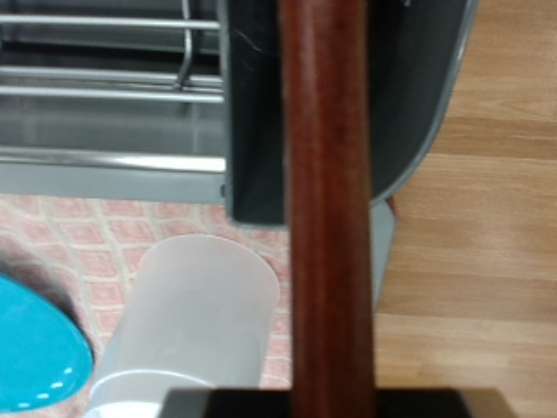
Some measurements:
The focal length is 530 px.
depth of the white mug at pixel [188, 331]
I need it in m.
Roughly 0.210 meters
Answer this for the image: point [18, 46] closer to the camera than point [514, 131]?
Yes
In the actual world, the white mug at pixel [188, 331] is how far from the blue plate at pixel [35, 349], in m?
Roughly 0.156 meters
Length of the straight line joining point [70, 183] and point [392, 133], in m?
Roughly 0.119 meters
What's the camera depth reading for the blue plate at pixel [35, 349], in m?
Roughly 0.316 meters
what depth is point [392, 133] at
I need it in m.
Roughly 0.159 meters
Point [58, 93] is how far from point [402, 202], in m?
Roughly 0.224 meters
